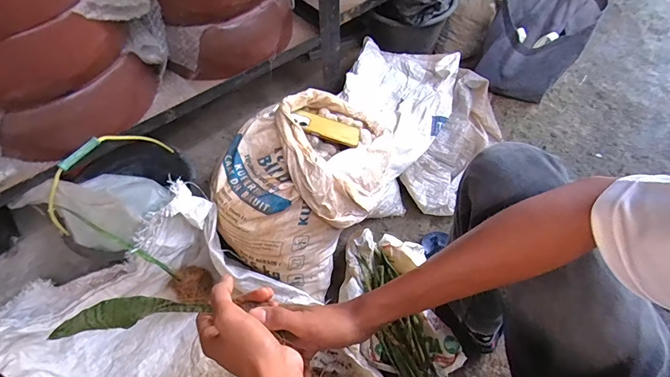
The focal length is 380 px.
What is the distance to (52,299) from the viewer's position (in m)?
0.811

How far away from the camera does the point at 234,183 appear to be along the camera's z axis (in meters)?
0.802

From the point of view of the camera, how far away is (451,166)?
100.3 cm

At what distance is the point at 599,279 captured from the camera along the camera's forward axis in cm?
39.7

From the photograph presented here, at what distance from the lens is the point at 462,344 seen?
0.791 meters

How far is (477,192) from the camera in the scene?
45.1cm

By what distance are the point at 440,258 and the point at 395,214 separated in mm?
587

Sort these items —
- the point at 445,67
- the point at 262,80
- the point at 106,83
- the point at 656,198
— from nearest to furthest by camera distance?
the point at 656,198
the point at 106,83
the point at 445,67
the point at 262,80

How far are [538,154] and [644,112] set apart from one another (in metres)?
0.942

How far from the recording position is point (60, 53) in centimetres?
59.9

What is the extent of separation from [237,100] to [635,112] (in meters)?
1.166

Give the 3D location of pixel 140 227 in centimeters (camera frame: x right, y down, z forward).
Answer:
(-35.5, 7.1, 69.7)

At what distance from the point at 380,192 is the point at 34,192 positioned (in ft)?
2.162

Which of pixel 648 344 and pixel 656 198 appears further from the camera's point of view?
pixel 648 344

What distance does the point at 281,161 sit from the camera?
78.9 cm

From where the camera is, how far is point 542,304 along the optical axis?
41.8cm

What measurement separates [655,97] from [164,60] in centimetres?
133.1

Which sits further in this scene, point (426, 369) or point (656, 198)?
point (426, 369)

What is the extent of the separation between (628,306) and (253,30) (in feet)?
2.444

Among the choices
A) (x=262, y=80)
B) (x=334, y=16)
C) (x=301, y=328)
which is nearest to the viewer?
(x=301, y=328)

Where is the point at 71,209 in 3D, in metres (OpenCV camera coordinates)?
(-0.449, 0.035, 0.652)

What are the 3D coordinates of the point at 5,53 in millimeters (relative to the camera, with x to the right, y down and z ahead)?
(-484, -198, 561)

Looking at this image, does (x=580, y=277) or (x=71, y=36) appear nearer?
(x=580, y=277)
